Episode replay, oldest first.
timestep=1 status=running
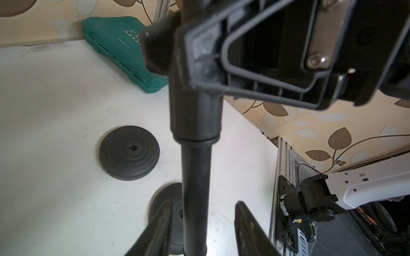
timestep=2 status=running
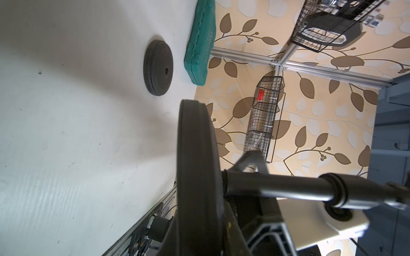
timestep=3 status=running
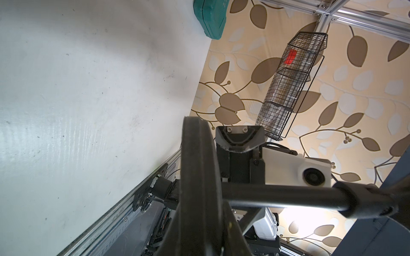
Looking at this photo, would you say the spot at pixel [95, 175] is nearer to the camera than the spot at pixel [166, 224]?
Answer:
yes
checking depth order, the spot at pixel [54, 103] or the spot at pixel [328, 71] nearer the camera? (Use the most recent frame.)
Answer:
the spot at pixel [54, 103]
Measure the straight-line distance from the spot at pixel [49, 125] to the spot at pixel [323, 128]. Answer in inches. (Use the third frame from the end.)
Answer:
32 inches
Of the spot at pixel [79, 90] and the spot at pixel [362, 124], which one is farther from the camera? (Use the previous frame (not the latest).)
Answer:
the spot at pixel [362, 124]
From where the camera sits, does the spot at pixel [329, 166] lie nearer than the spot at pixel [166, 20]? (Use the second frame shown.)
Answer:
no
